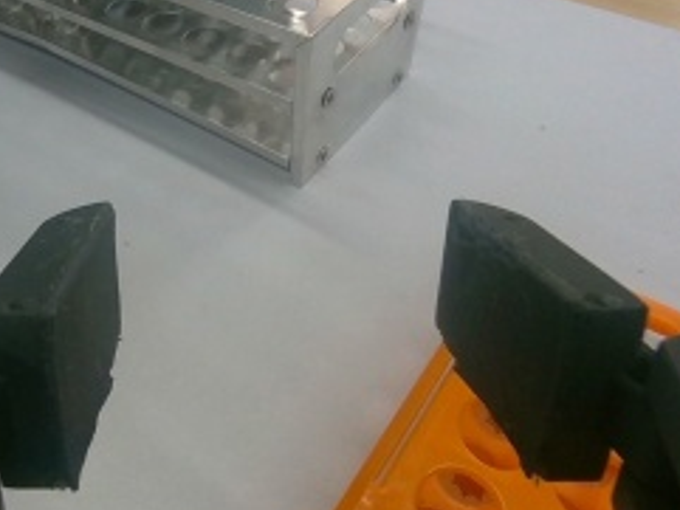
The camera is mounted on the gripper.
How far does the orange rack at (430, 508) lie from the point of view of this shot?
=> 14.1 centimeters
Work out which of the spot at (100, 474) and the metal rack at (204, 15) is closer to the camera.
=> the spot at (100, 474)
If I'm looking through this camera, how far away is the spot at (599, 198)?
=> 27.8 centimeters
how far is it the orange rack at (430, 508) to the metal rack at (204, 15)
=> 20.3 centimeters
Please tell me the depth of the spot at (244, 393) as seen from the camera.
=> 20.4 centimeters
